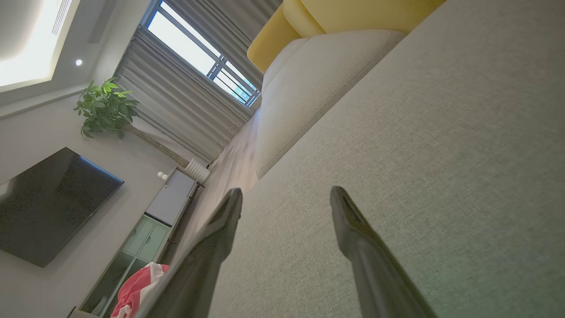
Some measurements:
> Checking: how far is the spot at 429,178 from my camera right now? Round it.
17 cm.
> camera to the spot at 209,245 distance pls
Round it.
7 cm.
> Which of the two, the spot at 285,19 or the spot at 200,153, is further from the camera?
The spot at 200,153.
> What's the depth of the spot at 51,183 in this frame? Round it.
206 cm.
